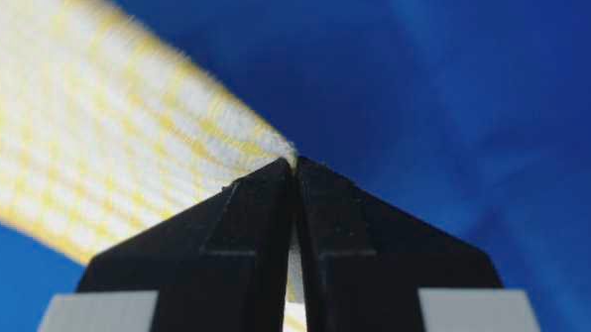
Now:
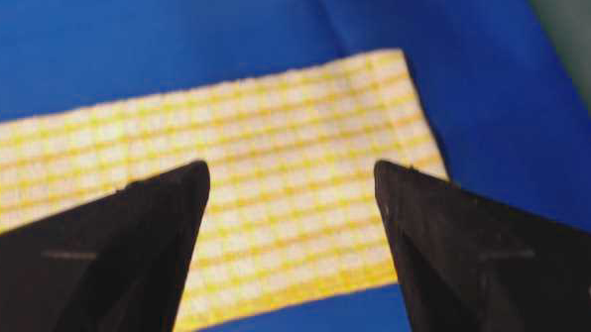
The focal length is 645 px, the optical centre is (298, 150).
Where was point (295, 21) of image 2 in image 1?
out of view
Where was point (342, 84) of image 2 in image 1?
out of view
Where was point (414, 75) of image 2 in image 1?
out of view
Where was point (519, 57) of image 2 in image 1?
out of view
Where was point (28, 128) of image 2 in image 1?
out of view
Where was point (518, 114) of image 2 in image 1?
out of view
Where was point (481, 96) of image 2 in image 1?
out of view
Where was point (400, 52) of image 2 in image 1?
out of view
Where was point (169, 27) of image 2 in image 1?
out of view
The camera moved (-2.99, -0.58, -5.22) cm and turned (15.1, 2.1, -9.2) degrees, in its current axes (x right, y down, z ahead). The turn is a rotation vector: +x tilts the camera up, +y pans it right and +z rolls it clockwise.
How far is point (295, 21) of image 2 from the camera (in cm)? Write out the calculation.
In image 1: out of view, so can't triangulate
Estimated depth ~ 41.1 cm
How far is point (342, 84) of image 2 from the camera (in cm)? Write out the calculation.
In image 1: out of view, so can't triangulate
Estimated depth ~ 38.8 cm
